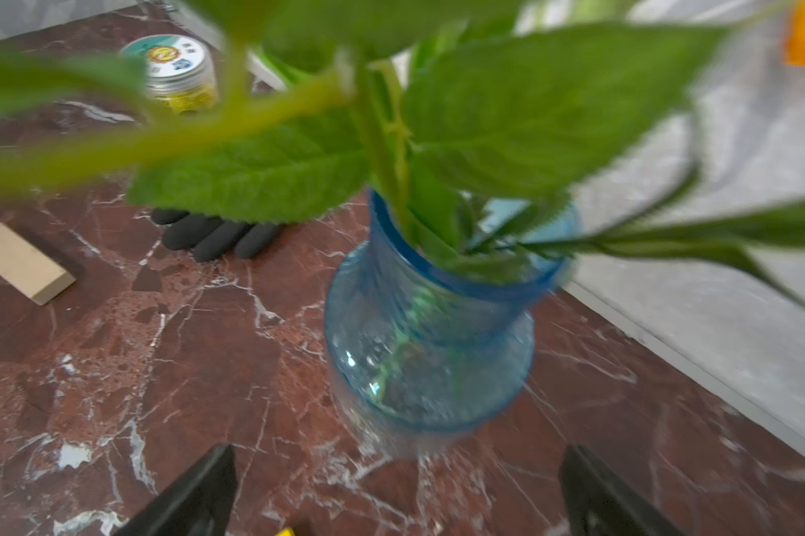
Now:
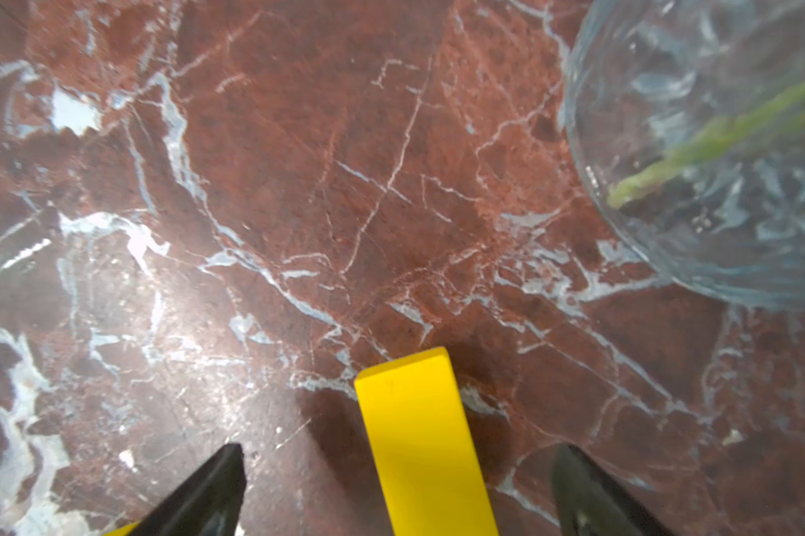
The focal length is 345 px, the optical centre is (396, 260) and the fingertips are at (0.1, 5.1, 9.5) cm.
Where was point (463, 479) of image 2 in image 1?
out of view
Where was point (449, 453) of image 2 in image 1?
out of view
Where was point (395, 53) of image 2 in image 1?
[255, 383]
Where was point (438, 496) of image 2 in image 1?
out of view
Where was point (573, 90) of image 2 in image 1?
[334, 381]
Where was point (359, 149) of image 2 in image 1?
[240, 433]
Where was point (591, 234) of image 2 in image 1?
[354, 444]
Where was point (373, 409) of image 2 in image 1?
out of view
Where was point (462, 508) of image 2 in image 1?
out of view
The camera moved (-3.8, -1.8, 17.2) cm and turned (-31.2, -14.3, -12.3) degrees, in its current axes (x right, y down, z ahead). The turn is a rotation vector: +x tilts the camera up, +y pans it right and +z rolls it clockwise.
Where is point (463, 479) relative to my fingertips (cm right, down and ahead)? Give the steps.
Same point in image 1: out of view, so can't triangulate
Depth by eye: about 10.4 cm
Right of the camera: about 2.0 cm
Down from the camera: about 6.1 cm
From the fingertips = (right, down, depth) - fingertips = (2.0, 6.1, 10.4) - (0.1, 5.1, 9.5) = (1.9, 1.0, 0.9) cm
Would closing now pinch that exact spot? maybe
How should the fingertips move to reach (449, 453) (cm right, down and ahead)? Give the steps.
Same point in image 1: out of view, so can't triangulate
Depth by eye: about 10.4 cm
Right of the camera: about 1.6 cm
Down from the camera: about 5.4 cm
From the fingertips = (right, down, depth) - fingertips = (1.6, 5.4, 10.4) - (0.1, 5.1, 9.5) = (1.5, 0.3, 0.9) cm
Would closing now pinch that exact spot? maybe
